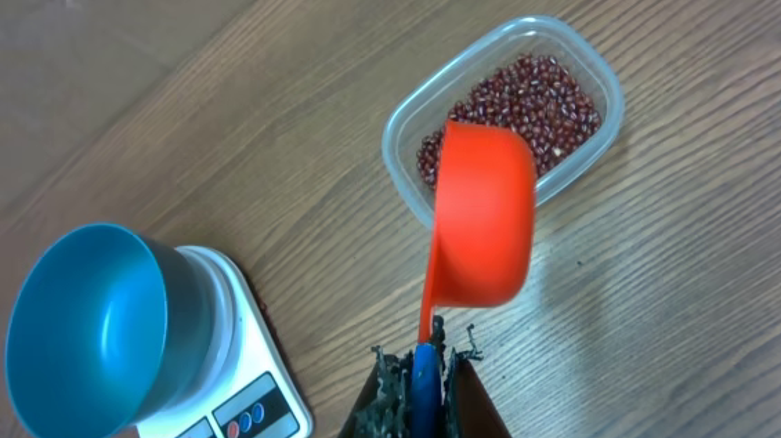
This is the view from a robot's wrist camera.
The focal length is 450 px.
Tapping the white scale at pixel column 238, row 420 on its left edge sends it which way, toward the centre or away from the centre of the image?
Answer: toward the centre
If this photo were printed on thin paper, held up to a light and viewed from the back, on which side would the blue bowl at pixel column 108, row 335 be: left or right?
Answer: right
